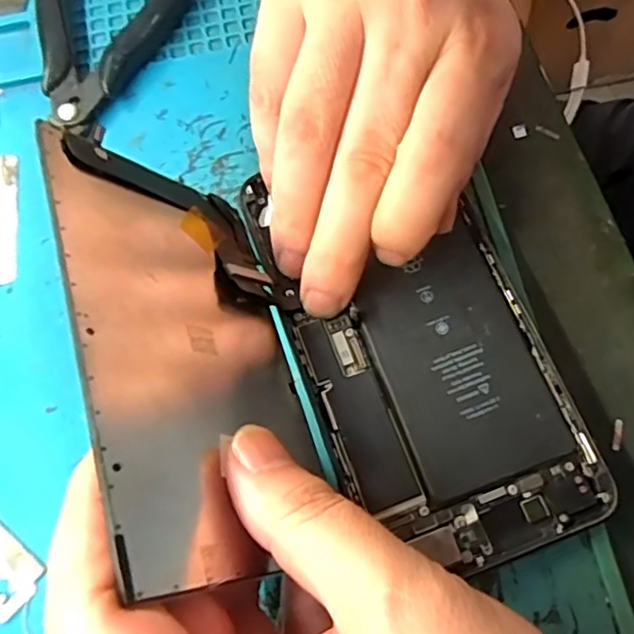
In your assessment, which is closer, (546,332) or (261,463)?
(261,463)

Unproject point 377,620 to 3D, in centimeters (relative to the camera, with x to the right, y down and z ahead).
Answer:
(1.2, 5.9, 11.3)

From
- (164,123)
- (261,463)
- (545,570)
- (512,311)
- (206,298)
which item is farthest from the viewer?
(164,123)

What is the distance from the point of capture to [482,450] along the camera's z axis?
18.1cm

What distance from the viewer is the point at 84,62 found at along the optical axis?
0.27 m

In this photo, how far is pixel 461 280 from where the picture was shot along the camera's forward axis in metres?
0.21

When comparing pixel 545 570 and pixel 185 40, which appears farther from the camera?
pixel 185 40

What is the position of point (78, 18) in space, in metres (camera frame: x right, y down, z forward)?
(-0.099, -0.127, 0.286)

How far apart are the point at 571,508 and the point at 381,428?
6.2cm

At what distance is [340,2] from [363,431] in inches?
4.96

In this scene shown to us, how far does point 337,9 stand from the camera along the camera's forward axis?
0.18m

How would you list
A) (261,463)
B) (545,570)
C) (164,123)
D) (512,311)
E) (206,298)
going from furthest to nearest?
(164,123) > (206,298) > (512,311) > (545,570) > (261,463)

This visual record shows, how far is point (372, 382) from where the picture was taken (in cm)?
19.6

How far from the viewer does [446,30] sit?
17.4cm

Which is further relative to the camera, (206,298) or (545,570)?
(206,298)

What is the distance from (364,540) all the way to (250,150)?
167 mm

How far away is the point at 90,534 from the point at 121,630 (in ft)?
0.07

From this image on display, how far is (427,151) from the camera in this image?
0.537 ft

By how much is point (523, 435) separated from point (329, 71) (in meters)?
0.12

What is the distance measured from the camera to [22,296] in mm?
233

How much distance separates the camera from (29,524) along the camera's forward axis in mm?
198

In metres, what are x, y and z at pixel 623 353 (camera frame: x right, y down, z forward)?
(0.105, 0.013, 0.193)

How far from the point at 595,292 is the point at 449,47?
0.311 ft
